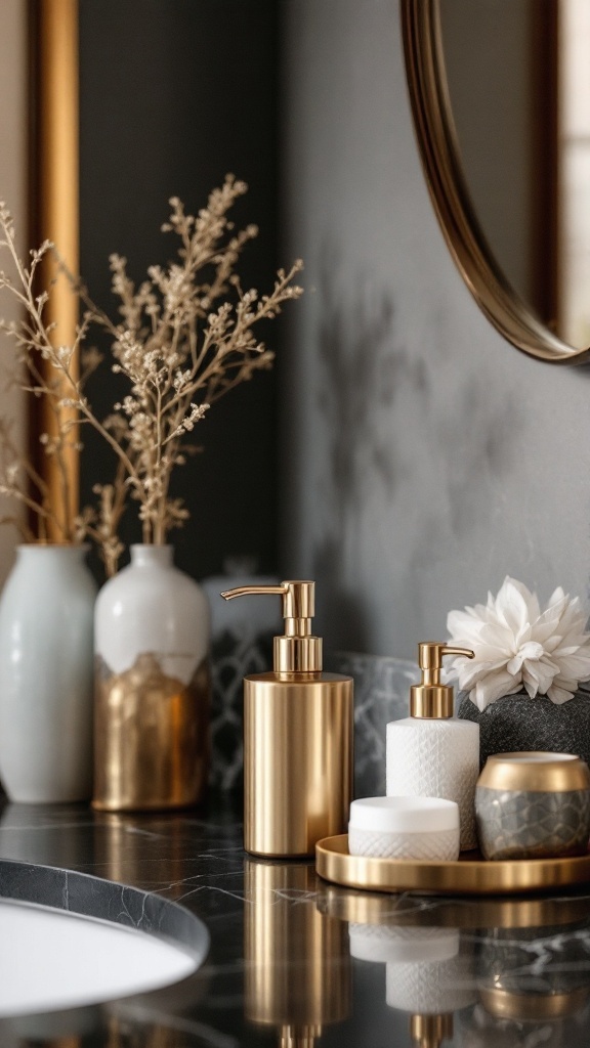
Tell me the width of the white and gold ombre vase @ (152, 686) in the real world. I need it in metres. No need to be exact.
0.1
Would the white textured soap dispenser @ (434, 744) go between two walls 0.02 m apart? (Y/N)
N.
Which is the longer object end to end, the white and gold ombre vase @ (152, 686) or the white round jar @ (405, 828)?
white and gold ombre vase
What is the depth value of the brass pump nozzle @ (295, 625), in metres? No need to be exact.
1.4
